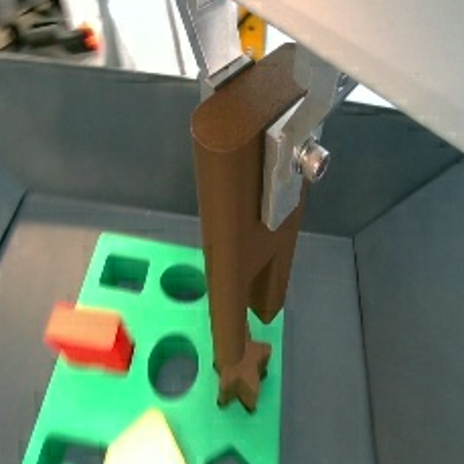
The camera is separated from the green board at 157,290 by 36 centimetres.
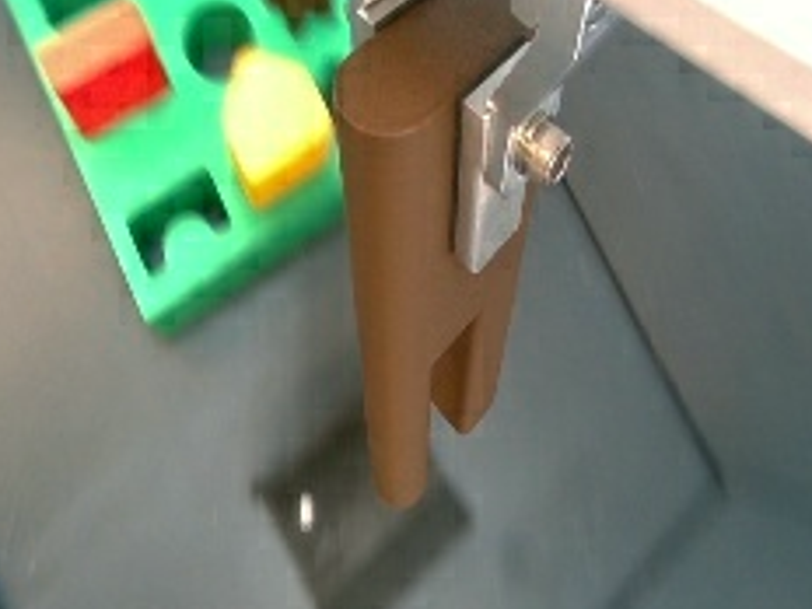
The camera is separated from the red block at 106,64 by 34 centimetres.
